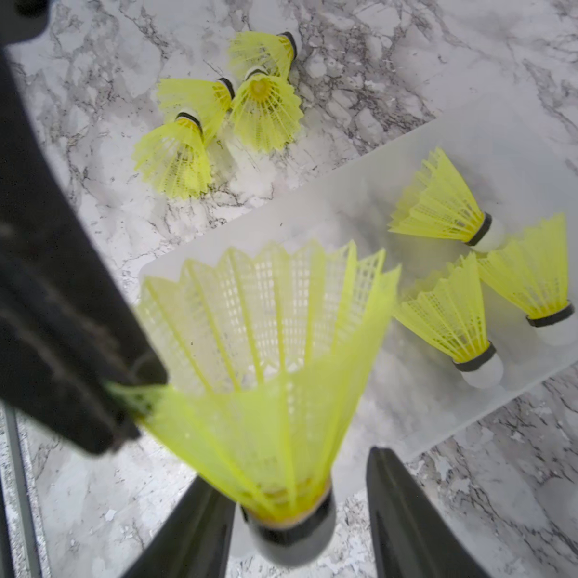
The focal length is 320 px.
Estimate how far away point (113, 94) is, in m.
0.347
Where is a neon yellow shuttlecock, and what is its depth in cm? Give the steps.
Position in the image: (264, 51)
Edge pixels: (229, 54), (296, 55)
Size in pixels = √((296 - 229)² + (55 - 54)²) = 67 px
Physical size ≈ 6.5 cm
Distance from the camera = focal length × physical size / size in pixels = 320 × 6.5 / 67 = 31.0 cm
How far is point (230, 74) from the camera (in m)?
0.339
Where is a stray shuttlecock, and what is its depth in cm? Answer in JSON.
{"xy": [440, 309], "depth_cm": 19.6}
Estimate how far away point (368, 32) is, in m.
0.343
